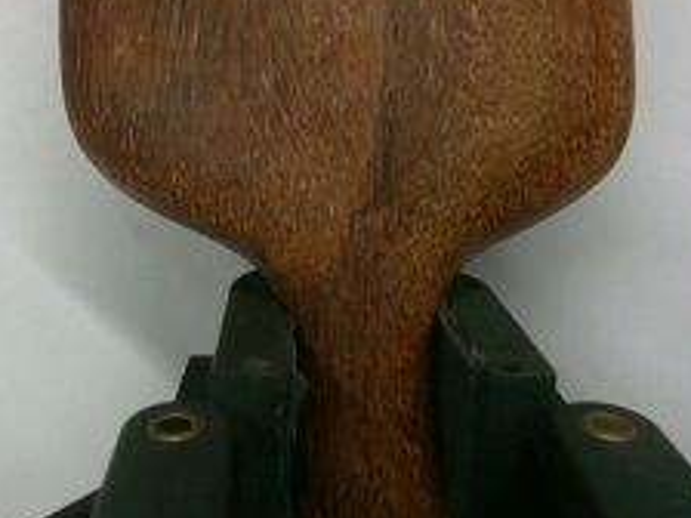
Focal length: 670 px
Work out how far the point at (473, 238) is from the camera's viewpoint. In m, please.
0.078 metres.

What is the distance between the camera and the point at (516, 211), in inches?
3.1 inches.

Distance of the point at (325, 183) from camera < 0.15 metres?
Yes.

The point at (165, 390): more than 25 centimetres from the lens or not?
No.

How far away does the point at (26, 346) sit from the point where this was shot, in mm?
112 millimetres.

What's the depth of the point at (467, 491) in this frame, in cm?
7.1 centimetres.

